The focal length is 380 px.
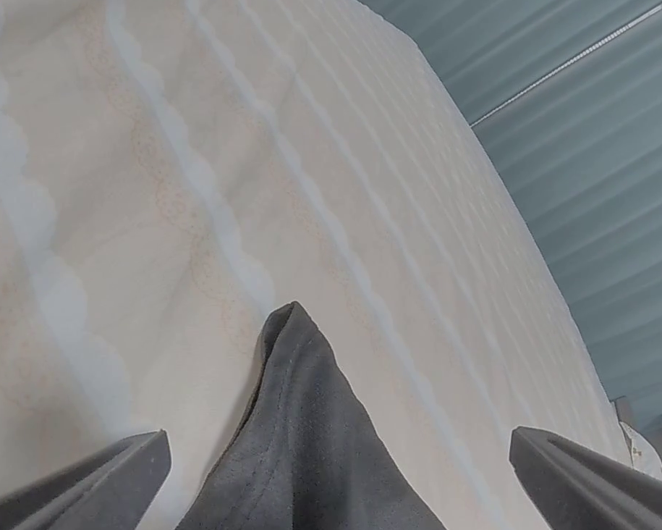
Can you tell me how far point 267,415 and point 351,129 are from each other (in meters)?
0.26

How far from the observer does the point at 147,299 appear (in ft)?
0.41

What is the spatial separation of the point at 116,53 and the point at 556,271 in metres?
1.47

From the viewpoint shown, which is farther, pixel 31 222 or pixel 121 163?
pixel 121 163

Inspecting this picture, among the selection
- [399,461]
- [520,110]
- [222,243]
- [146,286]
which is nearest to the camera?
[146,286]

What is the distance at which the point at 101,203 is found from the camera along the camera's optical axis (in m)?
0.12

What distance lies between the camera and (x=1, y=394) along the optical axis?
78mm

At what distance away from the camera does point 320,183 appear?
0.25m

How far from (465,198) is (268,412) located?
0.49 m

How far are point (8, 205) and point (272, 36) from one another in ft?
0.90

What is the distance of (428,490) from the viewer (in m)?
0.19

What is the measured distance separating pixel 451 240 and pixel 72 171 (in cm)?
36.0

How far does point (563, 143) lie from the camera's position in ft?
3.64

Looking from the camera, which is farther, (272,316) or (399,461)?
(399,461)

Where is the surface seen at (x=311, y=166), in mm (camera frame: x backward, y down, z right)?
(-246, -65, -13)

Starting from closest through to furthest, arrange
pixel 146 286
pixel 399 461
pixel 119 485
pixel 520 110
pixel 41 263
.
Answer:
1. pixel 119 485
2. pixel 41 263
3. pixel 146 286
4. pixel 399 461
5. pixel 520 110

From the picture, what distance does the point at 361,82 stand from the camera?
41.9 cm

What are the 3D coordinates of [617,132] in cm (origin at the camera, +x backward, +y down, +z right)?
(-101.5, -43.5, 95.1)

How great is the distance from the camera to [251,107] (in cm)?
22.4

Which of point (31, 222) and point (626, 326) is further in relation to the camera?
point (626, 326)

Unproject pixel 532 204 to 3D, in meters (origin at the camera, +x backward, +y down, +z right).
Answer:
(-1.225, -0.212, 0.713)

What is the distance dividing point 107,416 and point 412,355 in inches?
7.37

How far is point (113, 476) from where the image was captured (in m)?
0.07
